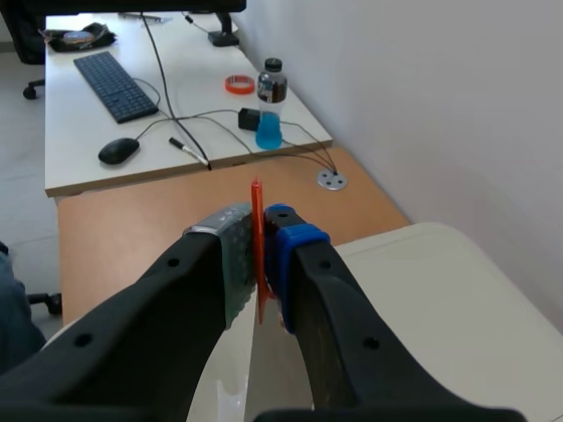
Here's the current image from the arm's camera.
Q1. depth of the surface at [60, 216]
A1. About 809 millimeters

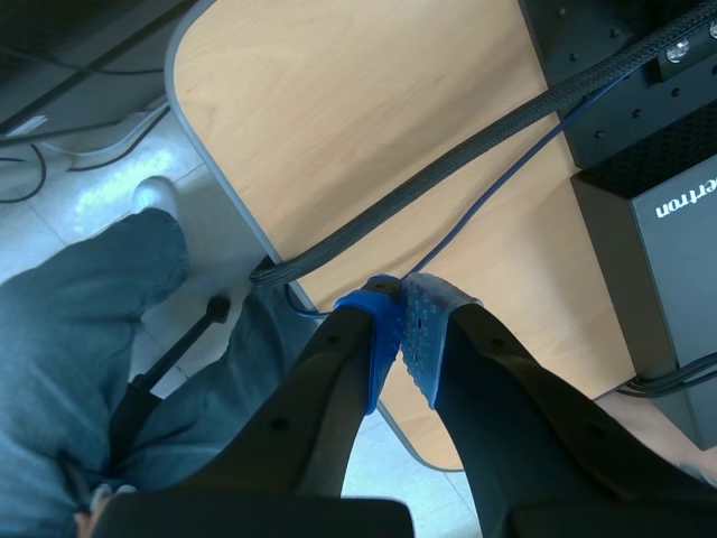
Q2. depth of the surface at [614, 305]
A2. About 393 millimeters

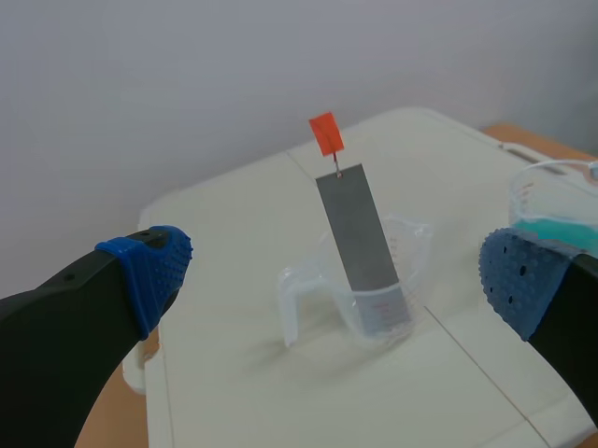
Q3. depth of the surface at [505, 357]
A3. About 297 millimeters

